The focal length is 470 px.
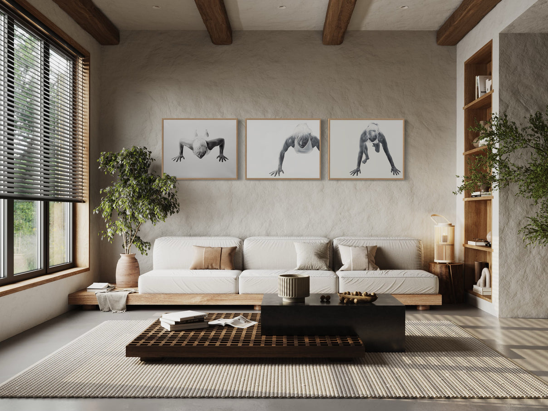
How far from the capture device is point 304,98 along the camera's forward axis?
6039mm

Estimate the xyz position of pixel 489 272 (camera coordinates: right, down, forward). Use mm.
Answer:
(2505, 776, 5356)

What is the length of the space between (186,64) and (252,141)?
132 cm

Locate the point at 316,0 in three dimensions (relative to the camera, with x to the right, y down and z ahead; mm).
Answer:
(477, -2288, 5202)

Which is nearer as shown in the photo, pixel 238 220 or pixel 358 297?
pixel 358 297

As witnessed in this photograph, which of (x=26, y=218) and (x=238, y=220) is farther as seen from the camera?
(x=238, y=220)

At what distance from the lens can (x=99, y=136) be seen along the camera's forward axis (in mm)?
6122

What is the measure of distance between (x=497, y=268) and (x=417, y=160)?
180 cm

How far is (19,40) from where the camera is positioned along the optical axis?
4362 mm

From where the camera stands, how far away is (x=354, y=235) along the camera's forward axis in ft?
19.7

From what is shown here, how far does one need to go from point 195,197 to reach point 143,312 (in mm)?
1632

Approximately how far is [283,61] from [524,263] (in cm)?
371

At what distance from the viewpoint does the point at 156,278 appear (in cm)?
520

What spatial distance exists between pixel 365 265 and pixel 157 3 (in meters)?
3.82

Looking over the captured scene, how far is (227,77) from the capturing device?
6.07 m

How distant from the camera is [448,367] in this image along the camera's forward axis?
3.14m

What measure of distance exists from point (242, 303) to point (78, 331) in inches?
65.1

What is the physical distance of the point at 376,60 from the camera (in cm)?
604

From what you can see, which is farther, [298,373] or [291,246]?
[291,246]

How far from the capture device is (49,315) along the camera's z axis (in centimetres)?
478

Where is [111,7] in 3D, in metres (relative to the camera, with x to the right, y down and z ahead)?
(-1.88, -2.29, 5.43)

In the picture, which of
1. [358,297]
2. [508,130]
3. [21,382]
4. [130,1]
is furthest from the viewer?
[130,1]

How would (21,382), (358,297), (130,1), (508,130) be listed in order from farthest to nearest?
(130,1)
(508,130)
(358,297)
(21,382)
